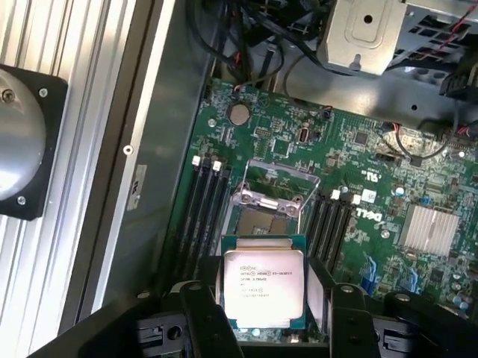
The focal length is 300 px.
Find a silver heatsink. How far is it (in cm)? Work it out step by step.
Position in the image: (430, 226)
Edges: (404, 225), (453, 237)
Apparent span = sqrt((453 - 404)^2 + (237 - 225)^2) = 50 px
Actual span: about 4.6 cm
Depth = focal length * actual span / apparent span = 300 * 4.6 / 50 = 27.6 cm
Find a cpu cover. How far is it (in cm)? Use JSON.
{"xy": [269, 200], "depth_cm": 28.4}
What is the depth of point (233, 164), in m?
0.293
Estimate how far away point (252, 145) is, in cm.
29.1
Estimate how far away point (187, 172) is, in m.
0.294
